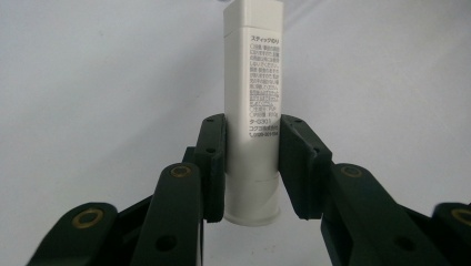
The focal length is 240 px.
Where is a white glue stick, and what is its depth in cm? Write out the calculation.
Pixel: (253, 111)
Edges: (224, 113), (280, 113)
Span in the image = 280 - 224 = 56 px
True span ~ 2.3 cm
Distance = focal length * true span / span in the image = 240 * 2.3 / 56 = 9.9 cm
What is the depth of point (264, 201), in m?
0.10
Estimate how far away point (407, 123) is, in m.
0.18
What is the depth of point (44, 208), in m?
0.16
